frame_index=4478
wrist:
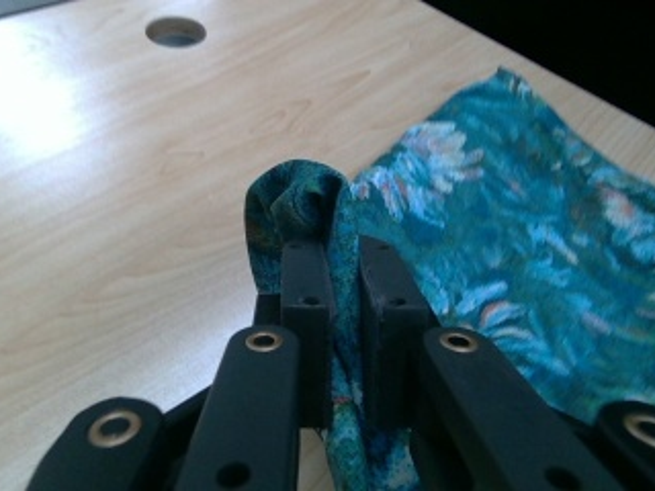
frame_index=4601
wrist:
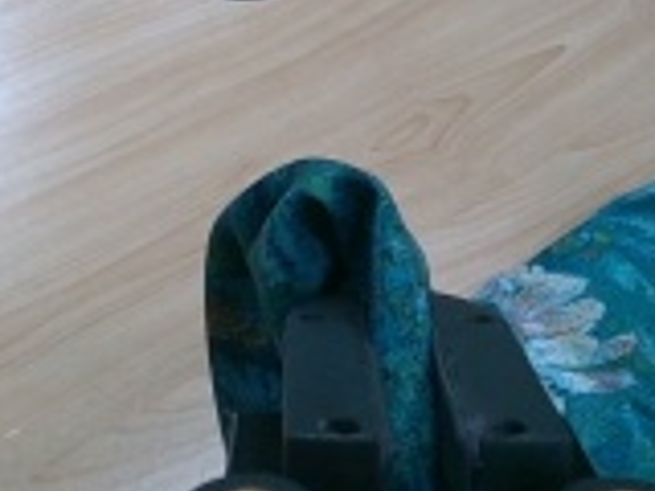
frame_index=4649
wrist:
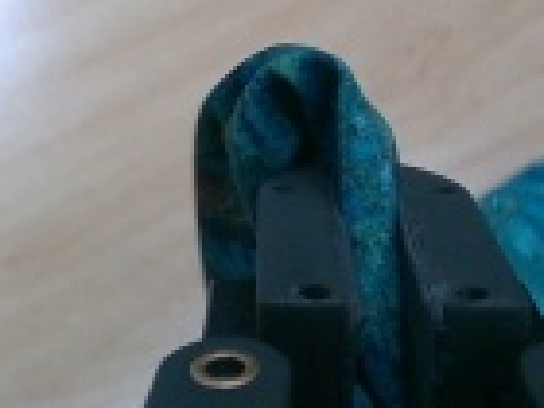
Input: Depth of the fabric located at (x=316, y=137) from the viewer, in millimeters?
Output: Relative to the camera, the fabric located at (x=316, y=137) sits at a depth of 110 mm.
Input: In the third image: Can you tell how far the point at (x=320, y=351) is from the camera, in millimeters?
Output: The depth of the point at (x=320, y=351) is 79 mm.
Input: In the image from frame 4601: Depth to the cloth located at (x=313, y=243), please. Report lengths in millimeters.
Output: The cloth located at (x=313, y=243) has a depth from the camera of 105 mm.
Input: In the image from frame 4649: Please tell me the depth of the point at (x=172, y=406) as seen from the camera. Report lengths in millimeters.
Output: The point at (x=172, y=406) lies at roughly 68 mm from the camera.
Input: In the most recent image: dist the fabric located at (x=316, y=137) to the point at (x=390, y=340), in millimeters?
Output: The 3D distance between the fabric located at (x=316, y=137) and the point at (x=390, y=340) comes to 30 mm.
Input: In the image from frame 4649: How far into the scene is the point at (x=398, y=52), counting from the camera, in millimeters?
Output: The point at (x=398, y=52) has a depth from the camera of 428 mm.
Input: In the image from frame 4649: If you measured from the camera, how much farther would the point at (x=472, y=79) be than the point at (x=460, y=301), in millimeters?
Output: Relative to the camera, the point at (x=472, y=79) is deeper than the point at (x=460, y=301) by 340 mm.
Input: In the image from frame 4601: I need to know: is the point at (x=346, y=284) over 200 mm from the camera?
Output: no
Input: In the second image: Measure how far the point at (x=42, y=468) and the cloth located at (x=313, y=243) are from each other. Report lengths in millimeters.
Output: The estimated distance from the cloth located at (x=313, y=243) to the point at (x=42, y=468) is 191 mm.
